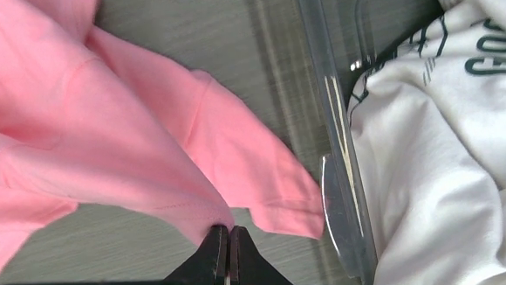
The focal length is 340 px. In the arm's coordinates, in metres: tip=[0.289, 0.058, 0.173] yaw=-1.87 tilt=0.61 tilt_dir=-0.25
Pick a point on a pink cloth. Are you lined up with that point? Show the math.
Pink cloth: at (72, 114)
Going straight down, the gripper lands at: (239, 167)
Offset right in the picture ≈ -0.105 m
Offset up in the picture ≈ 0.046 m
Picture right, in the arm's axes = (cos(yaw), sin(yaw)) = (cos(-1.87), sin(-1.87)) = (-0.295, -0.956)
Picture up, in the arm's axes = (-sin(yaw), cos(yaw)) = (0.956, -0.295)
Move = offset right × picture right + offset up × picture up = -0.105 × (-0.295, -0.956) + 0.046 × (0.956, -0.295) = (0.075, 0.087) m
Goal = tip + move = (0.289, 0.058) + (0.075, 0.087) = (0.364, 0.145) m
Length of the move = √(0.075² + 0.087²) = 0.115 m
Lined up (within 0.02 m)? 0.115 ≥ 0.02, so no
